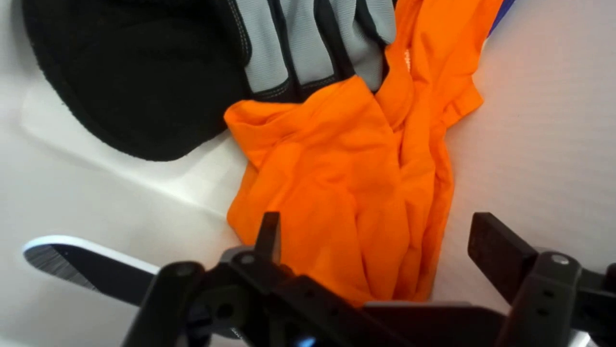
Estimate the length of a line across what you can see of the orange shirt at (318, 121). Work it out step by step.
Physical span ≈ 13.1 cm
Edge pixels: (242, 101), (447, 157)
Span in the image = √((447 − 242)² + (157 − 101)²) = 213 px
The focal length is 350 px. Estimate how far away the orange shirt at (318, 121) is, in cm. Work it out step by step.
Distance from the camera = focal length × physical span ÷ span in the image = 350 × 13.1 ÷ 213 = 21.5 cm
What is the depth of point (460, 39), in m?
0.230
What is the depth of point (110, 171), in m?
0.241
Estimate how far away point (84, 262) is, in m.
0.172
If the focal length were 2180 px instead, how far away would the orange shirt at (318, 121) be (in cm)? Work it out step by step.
Distance from the camera = focal length × physical span ÷ span in the image = 2180 × 13.1 ÷ 213 = 134.1 cm
